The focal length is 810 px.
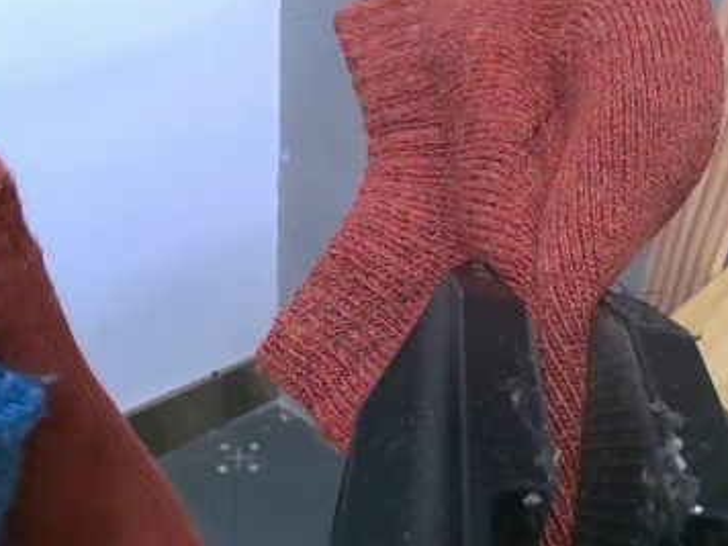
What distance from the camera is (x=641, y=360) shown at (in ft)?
0.24

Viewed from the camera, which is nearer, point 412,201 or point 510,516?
point 510,516

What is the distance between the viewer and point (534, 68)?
114 millimetres

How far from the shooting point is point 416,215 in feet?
0.36

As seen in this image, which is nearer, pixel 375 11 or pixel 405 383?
pixel 405 383

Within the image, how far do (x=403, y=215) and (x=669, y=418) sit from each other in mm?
53

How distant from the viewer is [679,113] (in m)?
0.09

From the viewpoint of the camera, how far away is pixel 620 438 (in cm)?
7.1

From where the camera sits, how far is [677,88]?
0.09 metres

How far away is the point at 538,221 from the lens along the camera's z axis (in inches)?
3.77

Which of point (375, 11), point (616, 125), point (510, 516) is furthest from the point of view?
point (375, 11)

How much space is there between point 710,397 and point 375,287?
5.2 centimetres

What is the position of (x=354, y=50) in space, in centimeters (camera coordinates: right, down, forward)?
(-0.2, -3.4, 12.5)

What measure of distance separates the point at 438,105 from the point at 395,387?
0.05m

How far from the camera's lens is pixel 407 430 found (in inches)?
2.68

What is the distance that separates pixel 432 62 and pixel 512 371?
2.47 inches

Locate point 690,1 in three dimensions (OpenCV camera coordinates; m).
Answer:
(0.043, -0.036, 0.102)

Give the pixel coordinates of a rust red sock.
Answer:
(37, 438)
